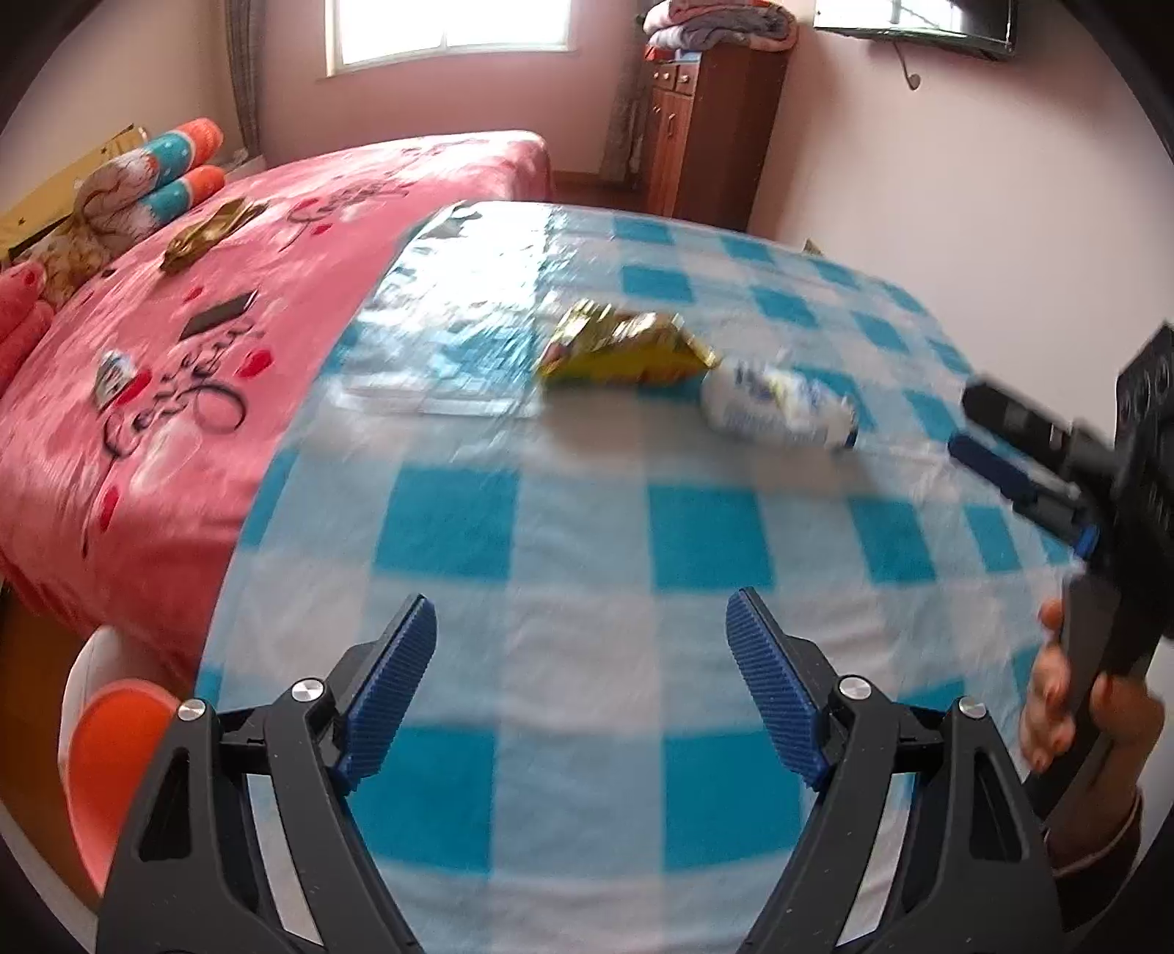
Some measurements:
Depth estimate for the gold wrapper @ (601, 343), please.
Answer: 22.9 cm
How long would the gold wrapper @ (601, 343) be if I held it up to a ruler?
Answer: 8.4 cm
